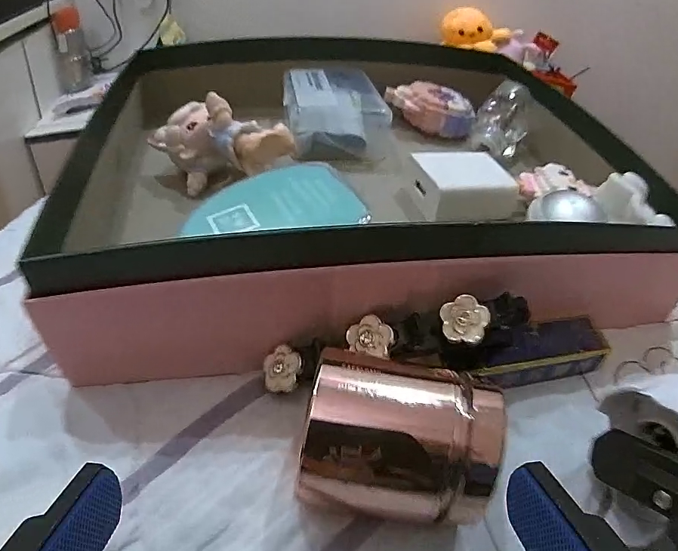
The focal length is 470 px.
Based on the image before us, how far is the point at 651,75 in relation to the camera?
1229mm

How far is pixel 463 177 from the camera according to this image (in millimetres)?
226

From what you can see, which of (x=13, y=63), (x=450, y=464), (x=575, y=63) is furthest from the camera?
(x=575, y=63)

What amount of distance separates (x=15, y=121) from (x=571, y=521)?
1255 millimetres

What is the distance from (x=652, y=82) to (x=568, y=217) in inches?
62.75

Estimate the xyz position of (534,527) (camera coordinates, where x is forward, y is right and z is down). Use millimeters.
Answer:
(88, 46, 55)

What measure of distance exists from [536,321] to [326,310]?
89 mm

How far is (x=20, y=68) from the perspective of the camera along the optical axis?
2.890 ft

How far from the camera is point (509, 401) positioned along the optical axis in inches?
6.37

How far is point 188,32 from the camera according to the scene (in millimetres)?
1175

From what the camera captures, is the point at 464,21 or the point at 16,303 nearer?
the point at 16,303

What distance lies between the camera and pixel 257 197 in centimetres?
17.6

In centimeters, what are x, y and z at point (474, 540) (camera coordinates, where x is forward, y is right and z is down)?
(12.2, 4.3, 8.0)

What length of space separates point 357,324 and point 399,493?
61mm

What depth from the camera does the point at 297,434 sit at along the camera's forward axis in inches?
5.73

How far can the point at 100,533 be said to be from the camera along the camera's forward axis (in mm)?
83

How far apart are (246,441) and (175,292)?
0.175 ft

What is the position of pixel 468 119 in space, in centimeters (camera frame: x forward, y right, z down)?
(30.3, 9.0, -10.9)

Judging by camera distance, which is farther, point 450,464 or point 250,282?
point 250,282

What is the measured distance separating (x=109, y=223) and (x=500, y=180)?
0.196 meters

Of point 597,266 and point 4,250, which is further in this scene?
point 4,250

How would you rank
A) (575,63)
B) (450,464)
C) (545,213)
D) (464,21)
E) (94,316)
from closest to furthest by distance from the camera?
(450,464) → (94,316) → (545,213) → (464,21) → (575,63)

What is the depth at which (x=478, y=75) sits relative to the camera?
338 mm
